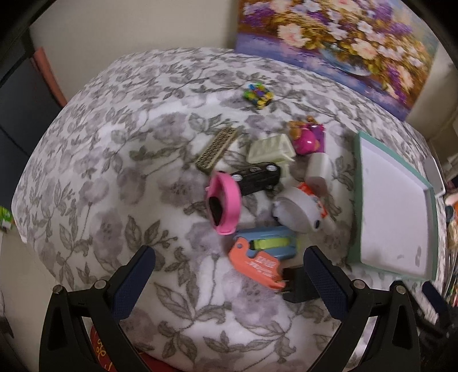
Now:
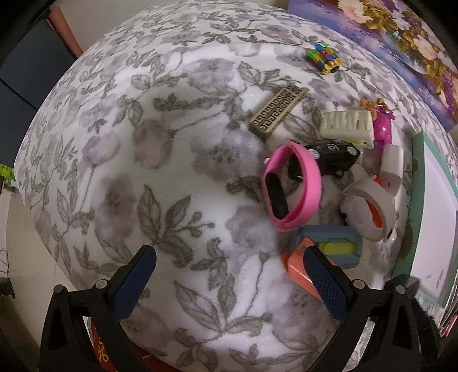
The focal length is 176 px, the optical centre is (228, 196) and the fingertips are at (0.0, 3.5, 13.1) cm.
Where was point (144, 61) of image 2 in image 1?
[120, 118]
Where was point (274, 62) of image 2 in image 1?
[217, 108]
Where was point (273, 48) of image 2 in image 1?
[216, 96]
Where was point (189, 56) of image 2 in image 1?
[153, 113]
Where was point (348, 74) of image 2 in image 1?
[282, 102]
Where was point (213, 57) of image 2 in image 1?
[171, 112]
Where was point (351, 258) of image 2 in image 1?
[287, 249]
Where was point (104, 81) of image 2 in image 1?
[90, 135]
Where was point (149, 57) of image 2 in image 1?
[123, 114]
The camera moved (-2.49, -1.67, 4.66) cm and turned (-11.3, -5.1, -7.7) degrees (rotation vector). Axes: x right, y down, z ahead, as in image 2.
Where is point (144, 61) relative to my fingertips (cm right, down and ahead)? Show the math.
Match in image 1: (120, 118)
Lens distortion: too large to triangulate
Depth ≈ 14.0 cm
Right of the camera ≈ -9.5 cm
Down from the camera ≈ -15.5 cm
Offset = (right, down, depth) - fingertips = (-9.5, -15.5, 14.0) - (0.0, 3.5, 13.1) = (-9.5, -19.0, 0.9) cm
Would the fingertips close on that exact spot? no
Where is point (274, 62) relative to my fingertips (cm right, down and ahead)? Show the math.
Match in image 1: (217, 108)
Lens distortion: too large to triangulate
Depth ≈ 13.6 cm
Right of the camera ≈ 4.7 cm
Down from the camera ≈ -13.6 cm
Offset = (right, down, depth) - fingertips = (4.7, -13.6, 13.6) - (0.0, 3.5, 13.1) = (4.7, -17.1, 0.5) cm
Would the fingertips close on that exact spot? no
